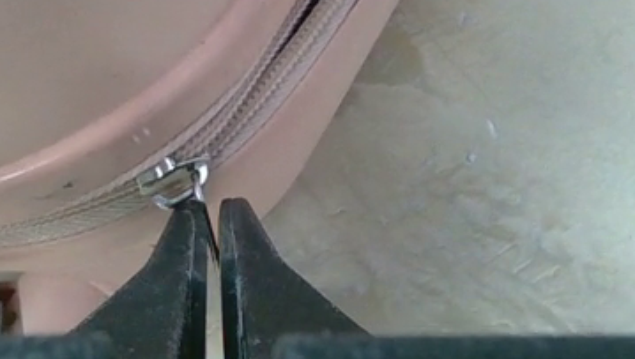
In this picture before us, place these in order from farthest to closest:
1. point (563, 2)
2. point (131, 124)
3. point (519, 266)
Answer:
point (563, 2), point (519, 266), point (131, 124)

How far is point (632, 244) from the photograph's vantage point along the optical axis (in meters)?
0.26

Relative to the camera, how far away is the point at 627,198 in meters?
0.26

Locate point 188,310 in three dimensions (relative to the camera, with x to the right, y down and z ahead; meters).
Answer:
(-0.016, 0.015, 0.092)

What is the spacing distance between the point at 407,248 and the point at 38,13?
0.17 m

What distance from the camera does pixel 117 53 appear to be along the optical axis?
0.389ft

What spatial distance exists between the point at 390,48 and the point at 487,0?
40mm

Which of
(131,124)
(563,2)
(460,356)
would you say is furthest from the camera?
(563,2)

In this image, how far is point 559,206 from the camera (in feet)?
0.85

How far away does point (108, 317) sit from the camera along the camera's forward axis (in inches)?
3.49

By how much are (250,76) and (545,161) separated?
0.15 meters

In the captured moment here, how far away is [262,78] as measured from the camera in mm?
143

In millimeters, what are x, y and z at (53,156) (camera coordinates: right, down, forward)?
(-44, -4, 126)

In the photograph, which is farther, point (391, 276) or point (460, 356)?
point (391, 276)

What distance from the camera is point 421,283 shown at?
0.25 m

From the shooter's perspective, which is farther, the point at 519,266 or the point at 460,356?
the point at 519,266

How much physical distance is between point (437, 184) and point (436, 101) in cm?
3.0

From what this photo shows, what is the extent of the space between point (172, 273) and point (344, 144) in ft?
0.56

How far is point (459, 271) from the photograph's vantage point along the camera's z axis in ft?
0.83

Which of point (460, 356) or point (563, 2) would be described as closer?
point (460, 356)

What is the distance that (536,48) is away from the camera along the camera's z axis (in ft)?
0.91

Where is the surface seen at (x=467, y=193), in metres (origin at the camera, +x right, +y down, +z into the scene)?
(0.049, 0.004, 0.262)
